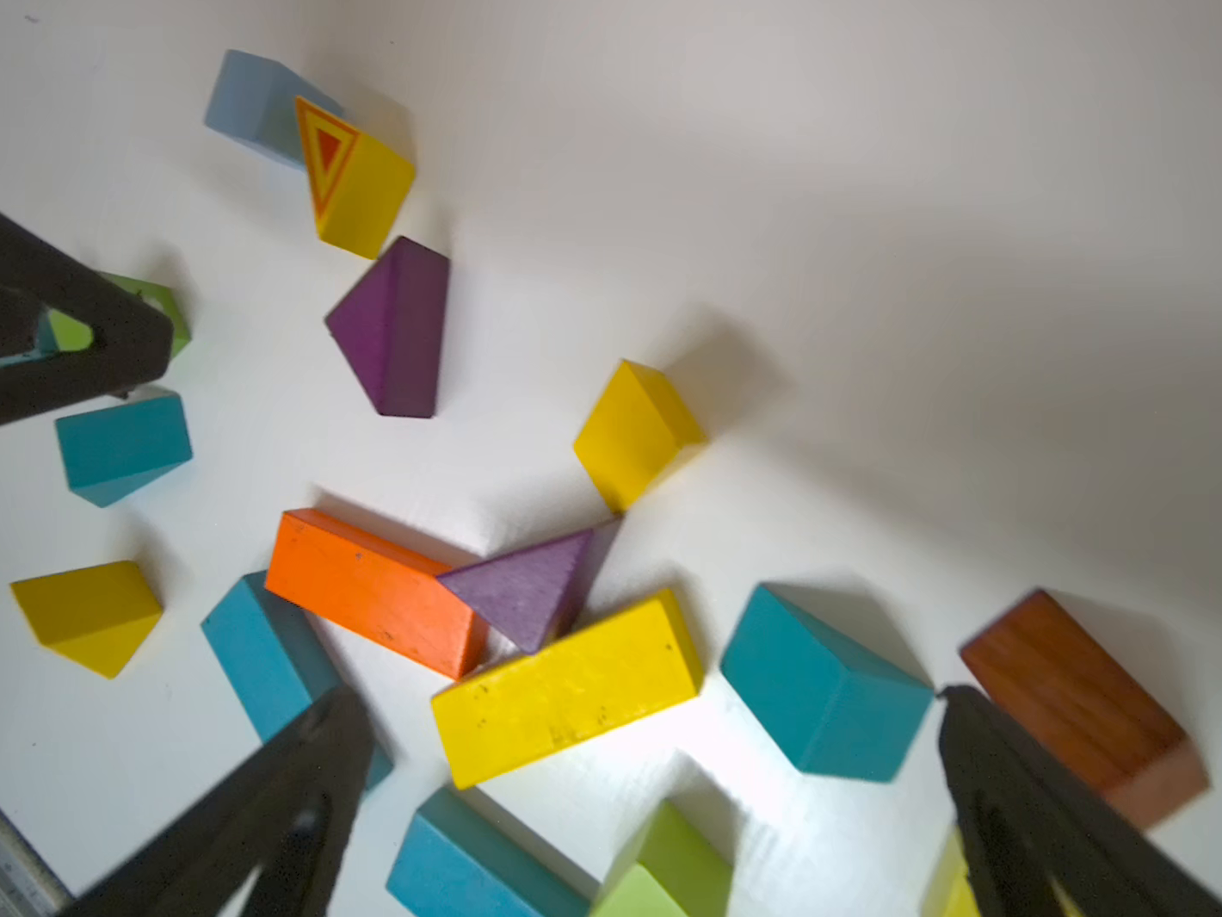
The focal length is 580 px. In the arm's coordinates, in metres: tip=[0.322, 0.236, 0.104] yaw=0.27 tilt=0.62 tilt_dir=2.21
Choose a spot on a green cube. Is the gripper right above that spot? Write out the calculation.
Green cube: pixel (669, 866)
Spot straight below the gripper: (719, 597)
Offset right in the picture ≈ -0.013 m
Offset up in the picture ≈ -0.066 m
Picture right, in the arm's axes = (cos(yaw), sin(yaw)) = (cos(0.27), sin(0.27)) = (0.964, 0.267)
Picture up, in the arm's axes = (-sin(yaw), cos(yaw)) = (-0.267, 0.964)
Move = offset right × picture right + offset up × picture up = -0.013 × (0.964, 0.267) + (-0.066) × (-0.267, 0.964) = (0.005, -0.067) m
Goal = tip + move = (0.322, 0.236) + (0.005, -0.067) = (0.327, 0.169) m
Distance to move = √(0.005² + (-0.067)²) = 0.067 m
Lined up (within 0.02 m)? 0.067 ≥ 0.02, so no
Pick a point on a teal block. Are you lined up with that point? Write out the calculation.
Teal block: pixel (824, 684)
Spot straight below the gripper: (719, 597)
Offset right in the picture ≈ 0.030 m
Offset up in the picture ≈ -0.014 m
Picture right, in the arm's axes = (cos(yaw), sin(yaw)) = (cos(0.27), sin(0.27)) = (0.964, 0.267)
Picture up, in the arm's axes = (-sin(yaw), cos(yaw)) = (-0.267, 0.964)
Move = offset right × picture right + offset up × picture up = 0.030 × (0.964, 0.267) + (-0.014) × (-0.267, 0.964) = (0.033, -0.005) m
Goal = tip + move = (0.322, 0.236) + (0.033, -0.005) = (0.355, 0.231) m
Distance to move = √(0.033² + (-0.005)²) = 0.033 m
Lined up (within 0.02 m)? 0.033 ≥ 0.02, so no
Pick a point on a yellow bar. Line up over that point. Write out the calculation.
Yellow bar: pixel (565, 693)
Spot straight below the gripper: (719, 597)
Offset right in the picture ≈ -0.048 m
Offset up in the picture ≈ -0.028 m
Picture right, in the arm's axes = (cos(yaw), sin(yaw)) = (cos(0.27), sin(0.27)) = (0.964, 0.267)
Picture up, in the arm's axes = (-sin(yaw), cos(yaw)) = (-0.267, 0.964)
Move = offset right × picture right + offset up × picture up = -0.048 × (0.964, 0.267) + (-0.028) × (-0.267, 0.964) = (-0.039, -0.040) m
Goal = tip + move = (0.322, 0.236) + (-0.039, -0.040) = (0.283, 0.196) m
Distance to move = √((-0.039)² + (-0.040)²) = 0.056 m
Already lined up (within 0.02 m)? 0.056 ≥ 0.02, so no
